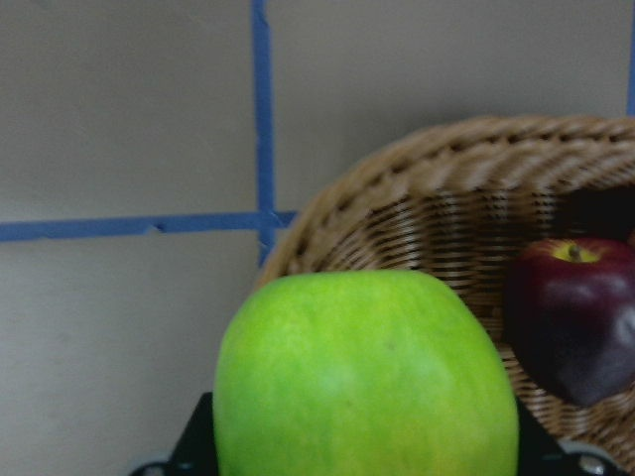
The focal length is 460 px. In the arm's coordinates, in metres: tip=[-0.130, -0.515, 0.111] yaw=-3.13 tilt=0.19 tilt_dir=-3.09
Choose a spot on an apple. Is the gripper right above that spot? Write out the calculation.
Apple: at (353, 372)
Spot straight below the gripper: (353, 404)
Offset right in the image ≈ -0.006 m
Offset up in the image ≈ 0.022 m
Image right, in the arm's axes = (cos(yaw), sin(yaw)) = (cos(-3.13), sin(-3.13)) = (-1.000, -0.012)
Image up, in the arm's axes = (-sin(yaw), cos(yaw)) = (0.012, -1.000)
Move = offset right * image right + offset up * image up = -0.006 * (-1.000, -0.012) + 0.022 * (0.012, -1.000) = (0.006, -0.022) m
Target = tip + move = (-0.130, -0.515) + (0.006, -0.022) = (-0.124, -0.537) m
Length of the move = sqrt(0.006^2 + (-0.022)^2) = 0.023 m
Lined up (within 0.02 m)? 0.023 >= 0.02, so no
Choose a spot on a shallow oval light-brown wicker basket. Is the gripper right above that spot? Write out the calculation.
Shallow oval light-brown wicker basket: at (446, 202)
Spot straight below the gripper: (353, 404)
Offset right in the image ≈ 0.079 m
Offset up in the image ≈ 0.066 m
Image right, in the arm's axes = (cos(yaw), sin(yaw)) = (cos(-3.13), sin(-3.13)) = (-1.000, -0.012)
Image up, in the arm's axes = (-sin(yaw), cos(yaw)) = (0.012, -1.000)
Move = offset right * image right + offset up * image up = 0.079 * (-1.000, -0.012) + 0.066 * (0.012, -1.000) = (-0.078, -0.067) m
Target = tip + move = (-0.130, -0.515) + (-0.078, -0.067) = (-0.208, -0.582) m
Length of the move = sqrt((-0.078)^2 + (-0.067)^2) = 0.103 m
Lined up (within 0.02 m)? 0.103 >= 0.02, so no
